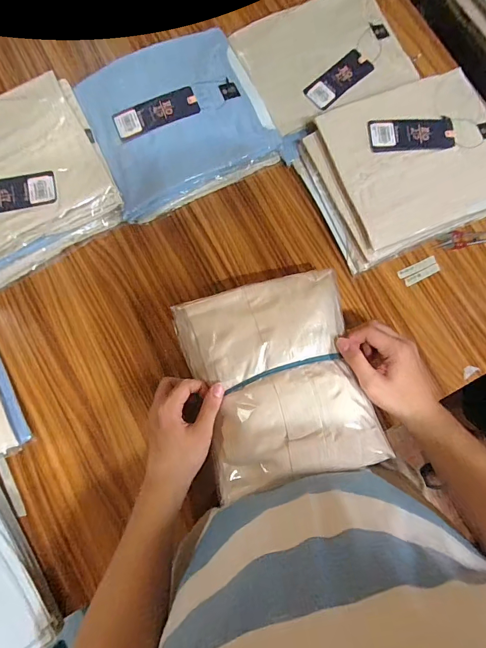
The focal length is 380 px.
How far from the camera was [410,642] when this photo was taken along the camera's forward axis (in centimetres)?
20.3

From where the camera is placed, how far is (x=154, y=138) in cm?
52.4

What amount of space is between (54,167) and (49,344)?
243 mm

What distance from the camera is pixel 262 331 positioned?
466 mm

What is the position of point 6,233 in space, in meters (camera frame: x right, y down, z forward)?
(-0.301, -0.115, 0.480)

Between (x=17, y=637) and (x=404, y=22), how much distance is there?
1055 millimetres

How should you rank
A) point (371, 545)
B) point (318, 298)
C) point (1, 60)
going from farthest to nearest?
point (1, 60) → point (318, 298) → point (371, 545)

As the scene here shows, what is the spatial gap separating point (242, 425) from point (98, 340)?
10.02 inches

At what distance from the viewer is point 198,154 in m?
0.539

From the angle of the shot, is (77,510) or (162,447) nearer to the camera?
(162,447)

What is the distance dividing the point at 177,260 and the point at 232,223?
104 mm

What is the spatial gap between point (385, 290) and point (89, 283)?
446 mm

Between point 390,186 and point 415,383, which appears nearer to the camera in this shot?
point 415,383

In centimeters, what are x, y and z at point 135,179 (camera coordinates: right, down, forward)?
(-15.0, -20.2, 52.8)

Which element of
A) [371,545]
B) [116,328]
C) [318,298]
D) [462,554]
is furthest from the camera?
[116,328]

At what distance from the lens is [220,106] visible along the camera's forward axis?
1.754 ft

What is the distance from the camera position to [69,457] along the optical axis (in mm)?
518

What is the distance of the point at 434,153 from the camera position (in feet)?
1.689

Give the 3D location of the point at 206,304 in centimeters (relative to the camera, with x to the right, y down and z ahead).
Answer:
(-4.8, -2.5, 49.2)

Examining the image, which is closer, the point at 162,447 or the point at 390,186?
the point at 162,447

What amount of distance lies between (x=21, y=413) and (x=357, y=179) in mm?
555

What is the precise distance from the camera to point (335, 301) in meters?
0.495

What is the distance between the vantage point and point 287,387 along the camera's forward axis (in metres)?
0.444
